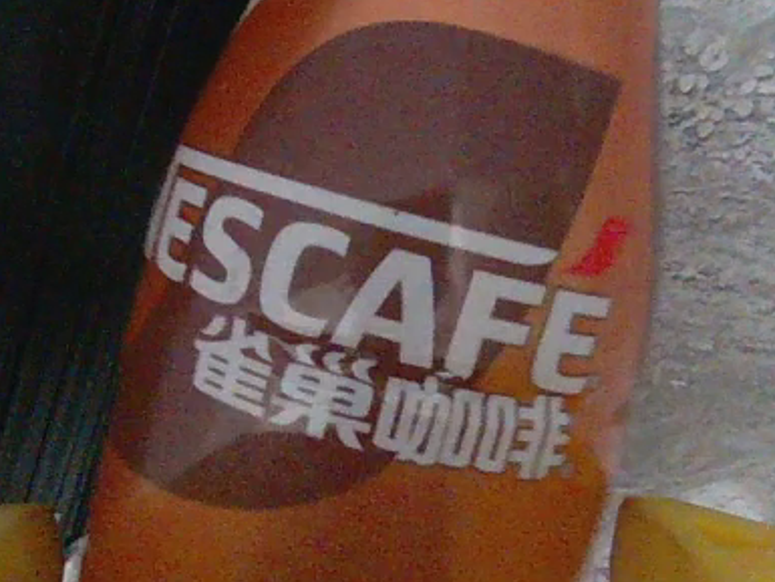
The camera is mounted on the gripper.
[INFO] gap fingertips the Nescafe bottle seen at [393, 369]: 32 mm
